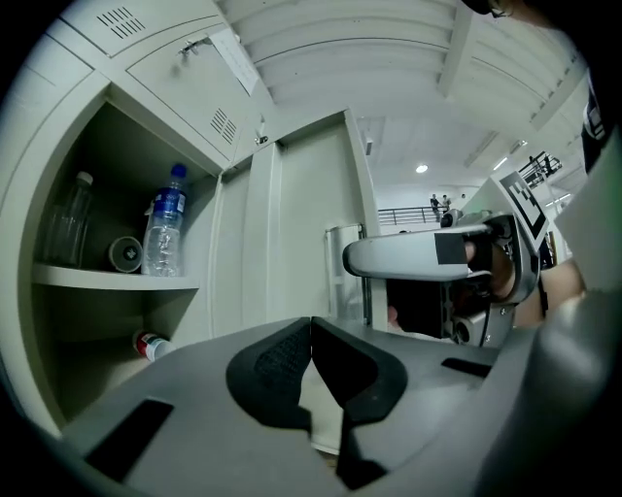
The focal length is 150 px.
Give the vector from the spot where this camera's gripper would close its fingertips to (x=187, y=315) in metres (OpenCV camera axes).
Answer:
(-0.275, 0.098, 0.136)

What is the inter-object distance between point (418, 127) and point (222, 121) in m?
5.484

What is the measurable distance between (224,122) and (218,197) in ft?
0.589

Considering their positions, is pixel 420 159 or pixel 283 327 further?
pixel 420 159

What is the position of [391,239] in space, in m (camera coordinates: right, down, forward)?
(0.045, -0.004, 0.077)

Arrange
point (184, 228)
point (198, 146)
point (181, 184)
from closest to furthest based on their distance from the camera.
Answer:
point (198, 146) → point (181, 184) → point (184, 228)

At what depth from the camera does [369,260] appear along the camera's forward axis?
0.085 m

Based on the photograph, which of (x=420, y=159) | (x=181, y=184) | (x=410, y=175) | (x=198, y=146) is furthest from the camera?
(x=410, y=175)

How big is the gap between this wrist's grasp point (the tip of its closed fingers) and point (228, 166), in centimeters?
32.2

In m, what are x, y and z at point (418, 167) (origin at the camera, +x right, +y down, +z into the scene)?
(4.152, -3.049, 4.528)

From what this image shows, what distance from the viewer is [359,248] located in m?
0.088

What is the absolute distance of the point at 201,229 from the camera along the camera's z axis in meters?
0.270

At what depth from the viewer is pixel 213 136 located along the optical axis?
217mm

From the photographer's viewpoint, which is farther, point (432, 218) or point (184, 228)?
point (432, 218)

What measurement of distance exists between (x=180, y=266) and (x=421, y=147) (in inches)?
245.31

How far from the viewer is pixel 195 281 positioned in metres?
0.240

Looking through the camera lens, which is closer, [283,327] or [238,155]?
[283,327]

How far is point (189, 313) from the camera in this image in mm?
246

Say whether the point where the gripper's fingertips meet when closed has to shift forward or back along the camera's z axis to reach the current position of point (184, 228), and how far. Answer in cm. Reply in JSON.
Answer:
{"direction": "forward", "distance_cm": 17.0}

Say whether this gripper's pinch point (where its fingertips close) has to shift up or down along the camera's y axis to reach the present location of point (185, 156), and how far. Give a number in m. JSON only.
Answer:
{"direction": "up", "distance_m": 0.228}

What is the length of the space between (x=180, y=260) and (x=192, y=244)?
5.3cm

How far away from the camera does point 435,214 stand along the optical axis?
192.57 inches

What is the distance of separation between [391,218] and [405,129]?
3.193m

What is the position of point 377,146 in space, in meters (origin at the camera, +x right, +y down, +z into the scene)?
(2.260, -3.393, 4.156)

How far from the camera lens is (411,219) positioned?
16.902 ft

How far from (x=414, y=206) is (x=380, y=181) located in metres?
1.666

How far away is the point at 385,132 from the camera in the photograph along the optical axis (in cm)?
360.9
